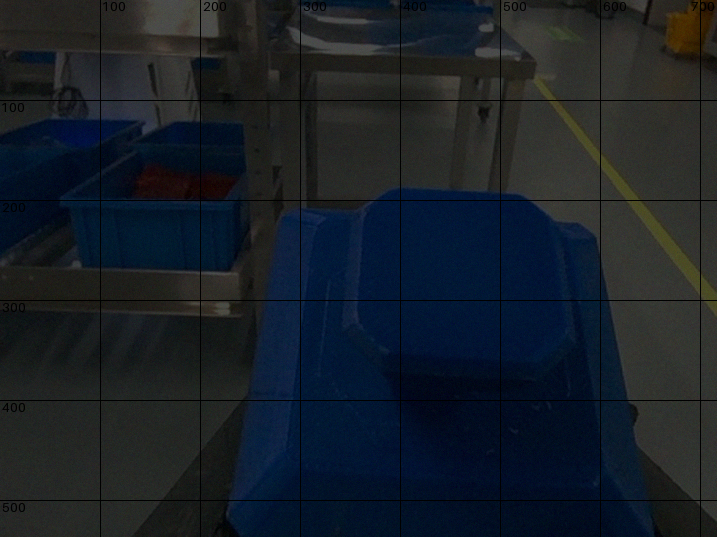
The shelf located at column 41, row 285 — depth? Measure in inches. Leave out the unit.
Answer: 53.4
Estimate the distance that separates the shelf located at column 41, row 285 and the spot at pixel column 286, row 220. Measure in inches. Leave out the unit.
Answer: 56.5
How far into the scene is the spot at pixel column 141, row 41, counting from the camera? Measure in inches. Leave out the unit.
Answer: 42.9
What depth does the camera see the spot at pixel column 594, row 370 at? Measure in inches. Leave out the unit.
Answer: 2.8
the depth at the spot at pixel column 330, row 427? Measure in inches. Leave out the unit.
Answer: 2.6
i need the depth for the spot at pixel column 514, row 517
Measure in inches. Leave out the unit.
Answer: 2.6
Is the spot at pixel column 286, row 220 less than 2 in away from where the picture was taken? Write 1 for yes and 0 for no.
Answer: 0
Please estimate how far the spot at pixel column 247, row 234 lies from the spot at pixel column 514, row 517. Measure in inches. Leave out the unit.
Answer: 58.5
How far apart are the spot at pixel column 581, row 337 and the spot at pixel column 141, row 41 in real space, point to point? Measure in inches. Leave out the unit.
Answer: 45.7
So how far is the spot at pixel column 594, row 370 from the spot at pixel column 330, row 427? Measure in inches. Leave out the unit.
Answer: 1.2
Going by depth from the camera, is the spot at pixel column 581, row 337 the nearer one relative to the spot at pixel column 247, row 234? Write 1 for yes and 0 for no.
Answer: 1
